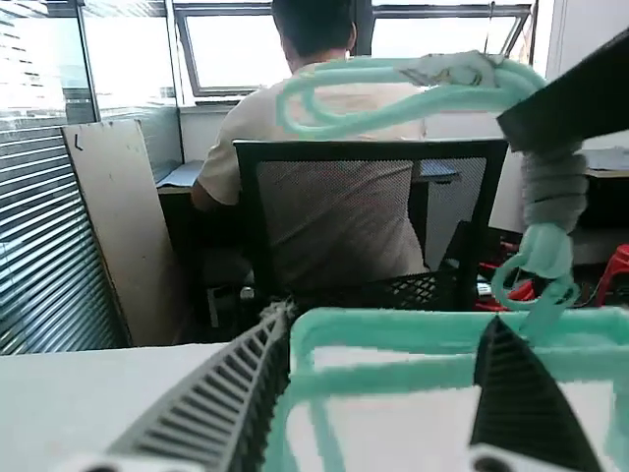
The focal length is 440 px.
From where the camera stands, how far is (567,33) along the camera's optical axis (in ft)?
6.79

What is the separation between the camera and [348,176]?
2.663 feet

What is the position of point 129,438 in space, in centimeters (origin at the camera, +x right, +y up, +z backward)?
(-3.5, -3.7, -8.3)

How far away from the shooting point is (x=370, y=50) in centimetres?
203.3

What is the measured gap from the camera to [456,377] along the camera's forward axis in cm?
12.7

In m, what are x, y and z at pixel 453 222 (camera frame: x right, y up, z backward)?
(0.259, 0.028, -0.833)

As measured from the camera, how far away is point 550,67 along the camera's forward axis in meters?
2.12

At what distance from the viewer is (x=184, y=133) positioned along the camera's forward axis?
218.1 centimetres

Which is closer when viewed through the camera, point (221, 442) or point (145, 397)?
point (221, 442)

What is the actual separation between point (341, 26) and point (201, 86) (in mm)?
1391

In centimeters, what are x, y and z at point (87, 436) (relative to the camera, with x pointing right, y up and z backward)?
(-20.7, -18.1, -40.5)

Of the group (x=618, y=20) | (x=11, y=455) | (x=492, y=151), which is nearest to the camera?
(x=11, y=455)

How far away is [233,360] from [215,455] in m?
0.03

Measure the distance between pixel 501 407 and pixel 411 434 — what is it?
34.1cm

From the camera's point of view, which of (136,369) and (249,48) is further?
(249,48)

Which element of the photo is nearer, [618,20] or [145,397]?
[145,397]

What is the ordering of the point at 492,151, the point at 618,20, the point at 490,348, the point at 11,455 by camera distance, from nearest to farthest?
the point at 490,348, the point at 11,455, the point at 492,151, the point at 618,20

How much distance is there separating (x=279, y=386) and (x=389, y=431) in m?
0.33

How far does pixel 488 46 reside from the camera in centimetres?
215.9

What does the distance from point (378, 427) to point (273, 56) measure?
6.811ft

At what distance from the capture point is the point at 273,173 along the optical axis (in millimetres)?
817

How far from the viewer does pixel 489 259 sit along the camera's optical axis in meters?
1.47

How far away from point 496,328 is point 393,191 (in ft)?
2.43
